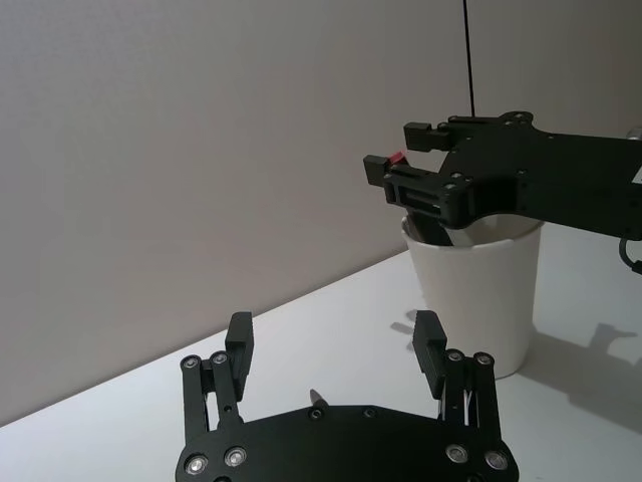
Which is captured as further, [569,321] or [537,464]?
[569,321]

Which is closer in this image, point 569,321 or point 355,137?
point 569,321

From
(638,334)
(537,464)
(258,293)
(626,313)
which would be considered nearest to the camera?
(537,464)

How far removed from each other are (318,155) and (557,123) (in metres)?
0.337

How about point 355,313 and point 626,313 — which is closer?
point 626,313

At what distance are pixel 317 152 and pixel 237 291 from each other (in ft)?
0.539

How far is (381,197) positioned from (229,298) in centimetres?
19.8

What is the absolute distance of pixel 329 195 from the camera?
1.361 feet

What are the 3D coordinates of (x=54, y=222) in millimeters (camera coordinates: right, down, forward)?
(-220, -17, 324)

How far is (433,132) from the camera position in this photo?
270mm

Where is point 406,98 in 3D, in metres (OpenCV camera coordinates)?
(0.091, -0.151, 0.413)

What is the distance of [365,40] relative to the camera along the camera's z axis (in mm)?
375

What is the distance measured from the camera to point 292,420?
0.114m

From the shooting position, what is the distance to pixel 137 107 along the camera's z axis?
0.320 meters

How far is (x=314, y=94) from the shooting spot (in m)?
0.374

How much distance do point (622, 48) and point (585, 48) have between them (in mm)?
69

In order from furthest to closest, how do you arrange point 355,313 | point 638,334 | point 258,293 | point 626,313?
point 258,293
point 355,313
point 626,313
point 638,334

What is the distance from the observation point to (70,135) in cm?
30.9

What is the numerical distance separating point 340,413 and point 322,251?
32.1cm

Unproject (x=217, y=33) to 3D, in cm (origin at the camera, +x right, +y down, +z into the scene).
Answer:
(-8.5, -17.3, 32.5)

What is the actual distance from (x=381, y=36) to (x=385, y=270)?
9.41 inches

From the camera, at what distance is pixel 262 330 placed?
1.294ft

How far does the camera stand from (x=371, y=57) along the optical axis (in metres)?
0.383
